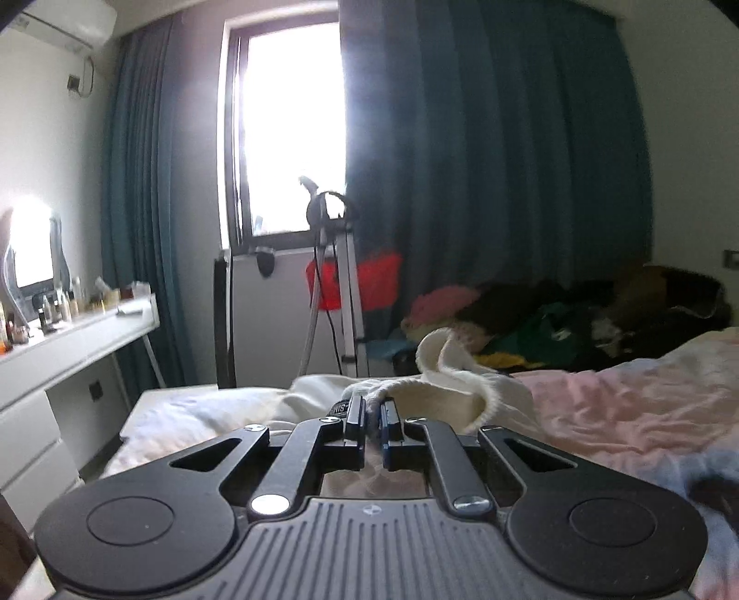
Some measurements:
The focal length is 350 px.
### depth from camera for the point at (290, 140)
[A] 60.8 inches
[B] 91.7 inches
A

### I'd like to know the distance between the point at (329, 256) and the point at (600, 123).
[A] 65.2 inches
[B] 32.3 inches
A

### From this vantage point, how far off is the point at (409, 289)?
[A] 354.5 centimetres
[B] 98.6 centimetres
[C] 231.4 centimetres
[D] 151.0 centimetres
D

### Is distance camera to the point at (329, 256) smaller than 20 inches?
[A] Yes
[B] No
B

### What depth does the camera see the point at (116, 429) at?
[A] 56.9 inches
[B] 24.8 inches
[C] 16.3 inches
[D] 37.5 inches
A

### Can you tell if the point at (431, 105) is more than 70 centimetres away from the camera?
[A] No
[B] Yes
B

